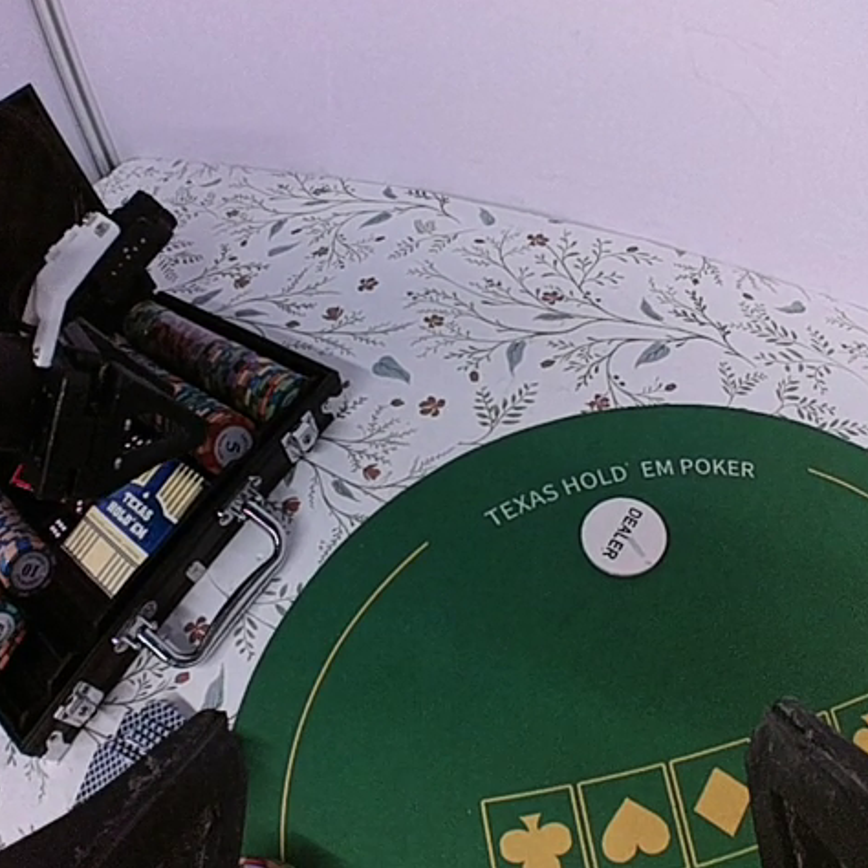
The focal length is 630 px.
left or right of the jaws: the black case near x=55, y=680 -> left
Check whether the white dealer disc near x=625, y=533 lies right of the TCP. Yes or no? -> Yes
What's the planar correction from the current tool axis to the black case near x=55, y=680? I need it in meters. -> 0.227 left / 0.140 down
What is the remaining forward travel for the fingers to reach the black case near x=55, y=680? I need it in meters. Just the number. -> 0.113
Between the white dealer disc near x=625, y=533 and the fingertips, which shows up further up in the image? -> The white dealer disc near x=625, y=533
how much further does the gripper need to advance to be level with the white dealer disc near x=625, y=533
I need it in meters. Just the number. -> 0.216
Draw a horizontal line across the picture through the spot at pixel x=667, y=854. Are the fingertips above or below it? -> Above
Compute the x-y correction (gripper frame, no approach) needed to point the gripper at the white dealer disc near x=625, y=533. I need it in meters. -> 0.075 right / 0.107 down
